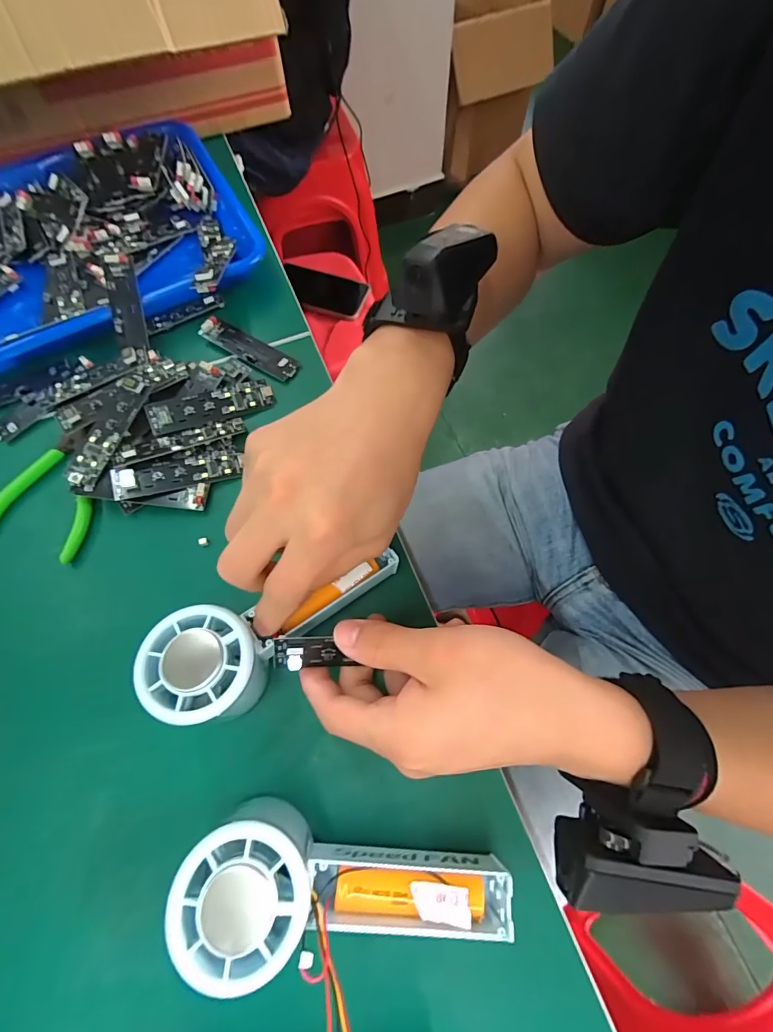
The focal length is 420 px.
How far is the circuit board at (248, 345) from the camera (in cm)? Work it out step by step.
Endpoints: (201, 324), (295, 375)
Actual span ≈ 9.0 cm
Apparent span = √((295 - 201)² + (375 - 324)²) = 107 px
Distance from the camera = focal length × actual span / apparent span = 420 × 9.0 / 107 = 35.3 cm
